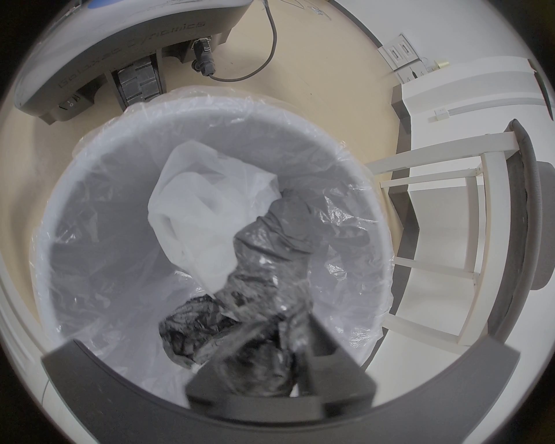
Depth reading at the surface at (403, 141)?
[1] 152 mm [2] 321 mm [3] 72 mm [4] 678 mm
4
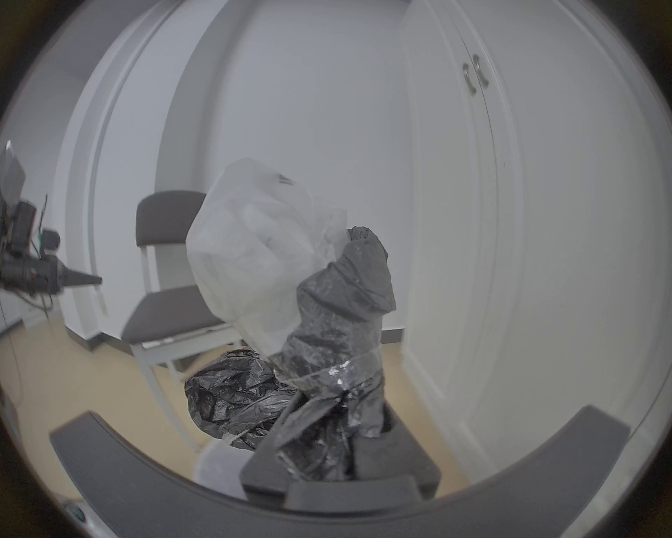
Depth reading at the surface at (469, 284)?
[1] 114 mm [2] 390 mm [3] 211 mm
2
